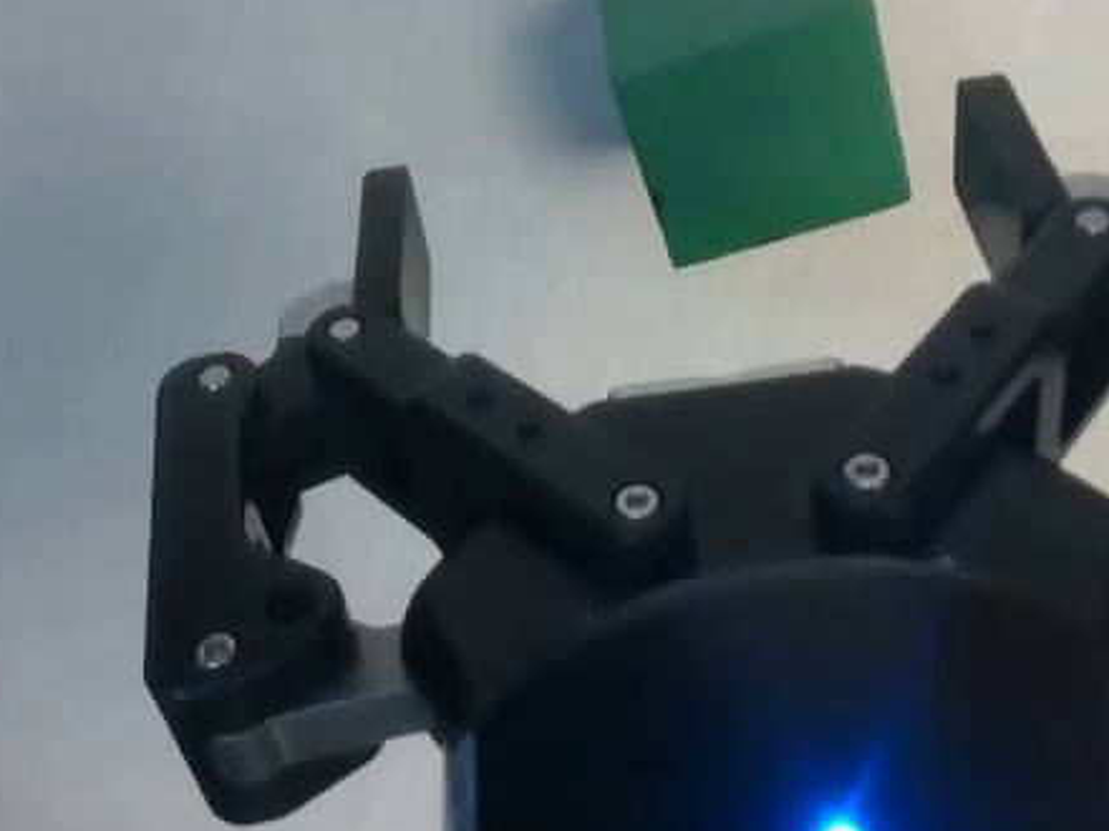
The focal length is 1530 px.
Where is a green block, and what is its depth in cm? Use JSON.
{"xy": [754, 74], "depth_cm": 28.7}
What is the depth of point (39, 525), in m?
0.436
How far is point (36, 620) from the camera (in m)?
0.463
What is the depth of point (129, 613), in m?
0.461
